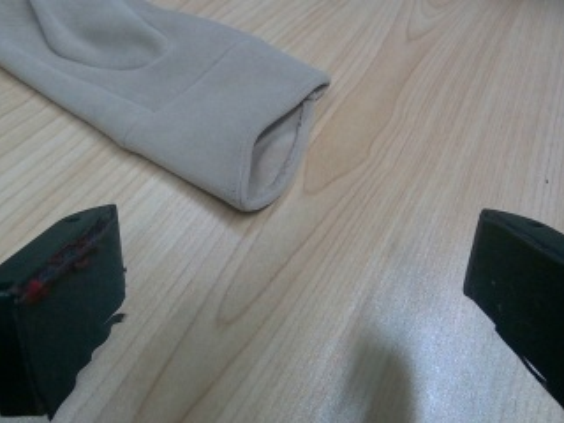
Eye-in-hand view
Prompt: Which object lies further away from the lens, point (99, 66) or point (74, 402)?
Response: point (99, 66)

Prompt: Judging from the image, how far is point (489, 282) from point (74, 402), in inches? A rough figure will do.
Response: 4 inches

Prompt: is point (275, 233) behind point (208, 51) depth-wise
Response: no

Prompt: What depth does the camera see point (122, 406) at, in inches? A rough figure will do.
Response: 4 inches

